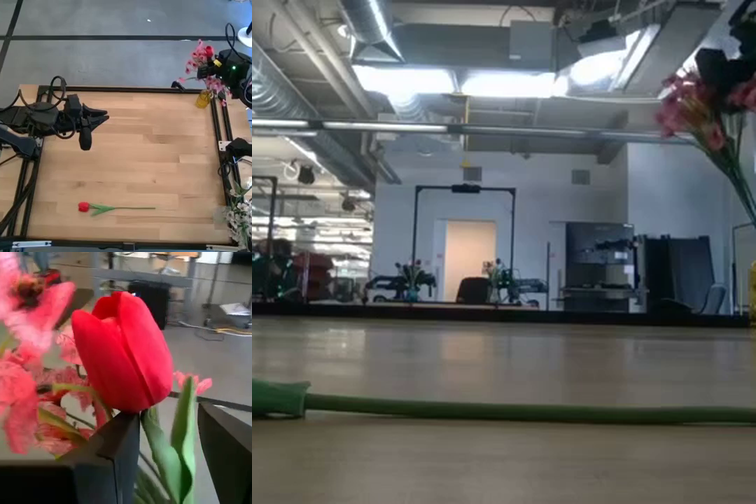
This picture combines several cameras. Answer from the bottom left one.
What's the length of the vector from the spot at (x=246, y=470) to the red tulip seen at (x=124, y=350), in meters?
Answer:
0.060 meters
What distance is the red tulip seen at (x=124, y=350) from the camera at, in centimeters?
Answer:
9.3 centimeters
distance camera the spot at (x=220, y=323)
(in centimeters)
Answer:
280.9 centimeters
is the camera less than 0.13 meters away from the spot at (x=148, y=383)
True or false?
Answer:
true
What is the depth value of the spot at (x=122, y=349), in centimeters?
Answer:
9.3 centimeters
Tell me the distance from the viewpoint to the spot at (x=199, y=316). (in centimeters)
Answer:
298.1 centimeters
